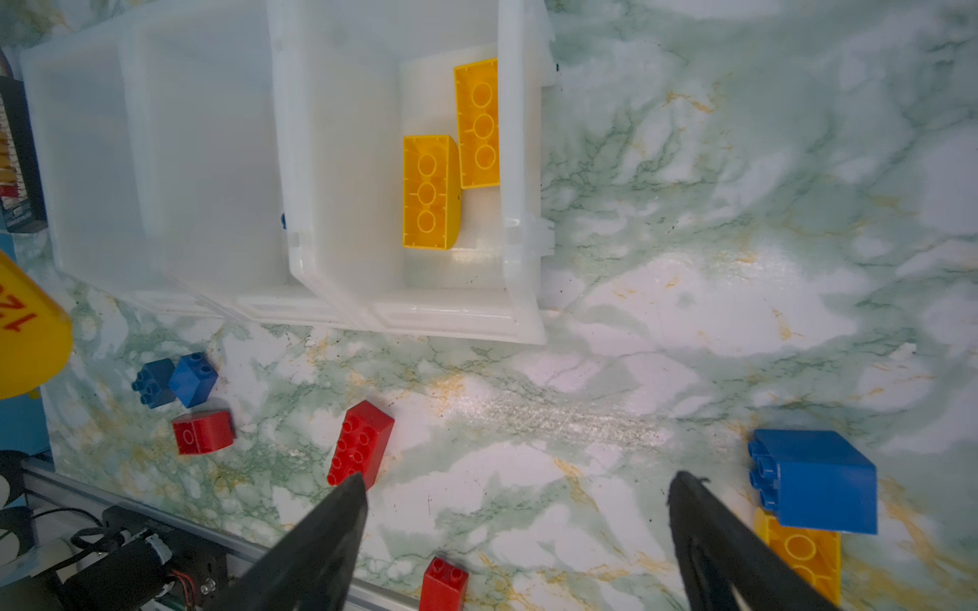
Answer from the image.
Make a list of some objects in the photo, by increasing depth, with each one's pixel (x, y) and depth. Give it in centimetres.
1. blue toy brick: [813, 479]; 16.1 cm
2. yellow toy brick: [815, 555]; 17.3 cm
3. white plastic bin: [352, 79]; 19.1 cm
4. yellow toy brick: [477, 84]; 19.5 cm
5. yellow toy brick: [432, 196]; 21.3 cm
6. red toy brick: [444, 584]; 25.7 cm
7. red toy brick: [361, 444]; 26.1 cm
8. red toy brick: [199, 433]; 31.8 cm
9. blue toy brick: [193, 379]; 32.1 cm
10. blue toy brick: [152, 382]; 33.7 cm

